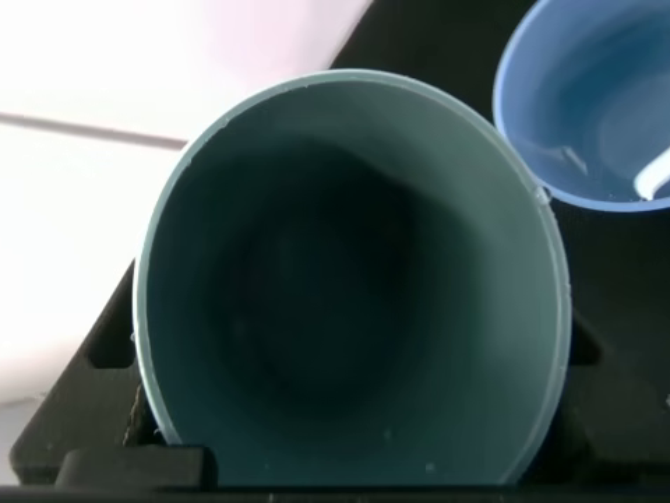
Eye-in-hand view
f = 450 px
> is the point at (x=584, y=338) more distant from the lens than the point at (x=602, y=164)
No.
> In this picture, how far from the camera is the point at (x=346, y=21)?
12.4 inches.
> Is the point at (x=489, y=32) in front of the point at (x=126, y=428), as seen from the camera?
No.
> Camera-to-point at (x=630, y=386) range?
3.2 inches.
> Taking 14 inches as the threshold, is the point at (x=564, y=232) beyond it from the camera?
No.
